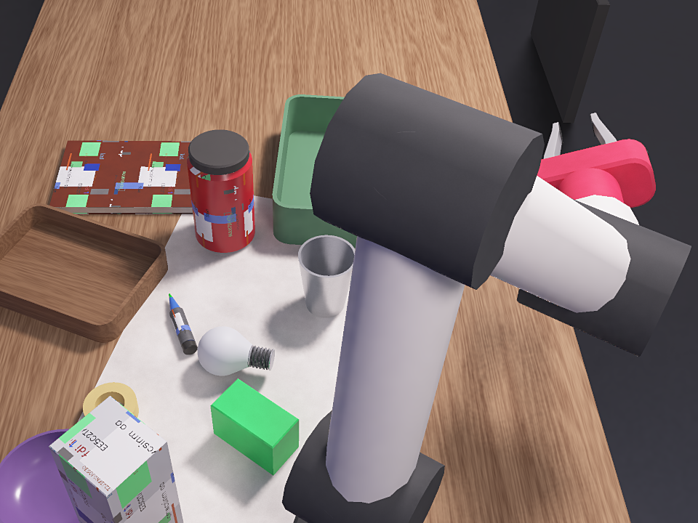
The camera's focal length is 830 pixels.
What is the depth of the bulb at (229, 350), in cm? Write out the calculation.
True size ≈ 8.7 cm
Opposite edges: (197, 350), (274, 350)
Apparent size = 274 - 197 = 77 px
Distance from the camera = focal length * true size / apparent size = 830 * 8.7 / 77 = 93.8 cm
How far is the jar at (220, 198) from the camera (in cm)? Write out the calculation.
True size ≈ 16.1 cm
Opposite edges: (217, 129), (224, 252)
Apparent size = sqrt((224 - 217)^2 + (252 - 129)^2) = 123 px
Distance from the camera = focal length * true size / apparent size = 830 * 16.1 / 123 = 108.6 cm
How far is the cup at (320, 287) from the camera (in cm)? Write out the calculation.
True size ≈ 10.1 cm
Opposite edges: (317, 316), (328, 235)
Apparent size = sqrt((328 - 317)^2 + (316 - 235)^2) = 82 px
Distance from the camera = focal length * true size / apparent size = 830 * 10.1 / 82 = 102.2 cm
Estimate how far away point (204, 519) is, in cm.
83.9
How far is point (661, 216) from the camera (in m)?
2.60
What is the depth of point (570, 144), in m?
2.83
